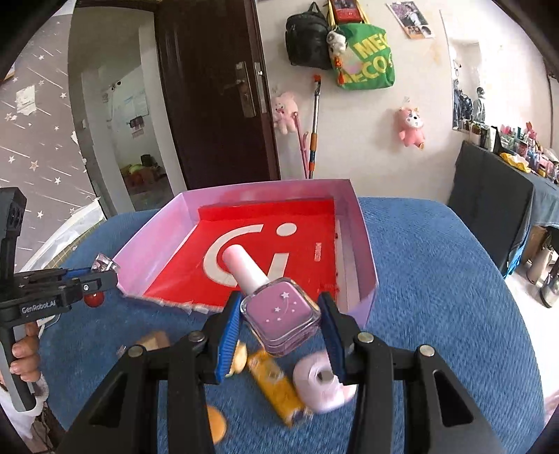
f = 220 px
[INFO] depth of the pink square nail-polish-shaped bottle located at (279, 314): 10 cm
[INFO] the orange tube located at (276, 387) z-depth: 15 cm
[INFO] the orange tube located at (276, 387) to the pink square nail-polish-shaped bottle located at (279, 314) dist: 10 cm
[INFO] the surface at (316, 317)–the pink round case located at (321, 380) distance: 8 cm
